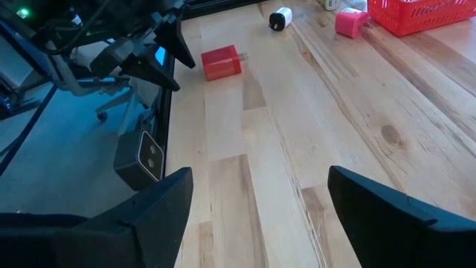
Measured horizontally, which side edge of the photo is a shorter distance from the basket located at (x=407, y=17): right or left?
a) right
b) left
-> a
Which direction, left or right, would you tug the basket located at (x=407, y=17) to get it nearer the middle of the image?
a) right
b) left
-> b
